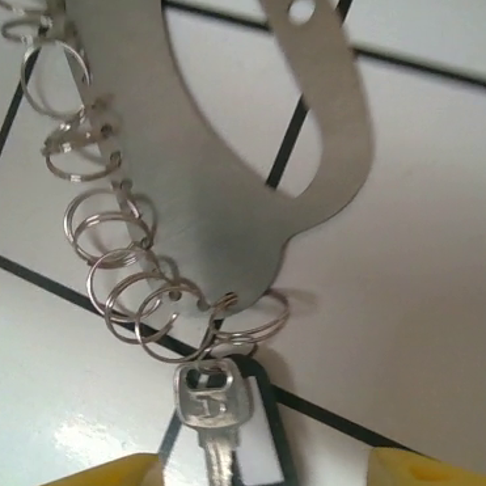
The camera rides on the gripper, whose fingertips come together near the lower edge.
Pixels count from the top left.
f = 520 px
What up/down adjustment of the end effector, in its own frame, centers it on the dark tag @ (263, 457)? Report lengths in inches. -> 1.4 down
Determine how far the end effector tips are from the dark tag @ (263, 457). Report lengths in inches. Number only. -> 2.2
